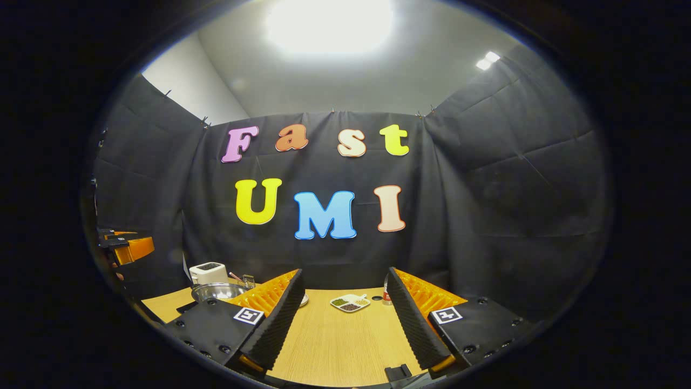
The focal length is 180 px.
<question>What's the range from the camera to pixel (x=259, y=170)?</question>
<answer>105.1 centimetres.</answer>
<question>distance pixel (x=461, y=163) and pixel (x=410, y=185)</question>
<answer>37.1 centimetres.</answer>
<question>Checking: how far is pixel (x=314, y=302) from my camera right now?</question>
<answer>71.8 centimetres.</answer>
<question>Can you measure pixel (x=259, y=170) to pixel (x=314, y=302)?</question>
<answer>96.8 centimetres.</answer>
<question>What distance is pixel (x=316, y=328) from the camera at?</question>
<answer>48.1 centimetres.</answer>
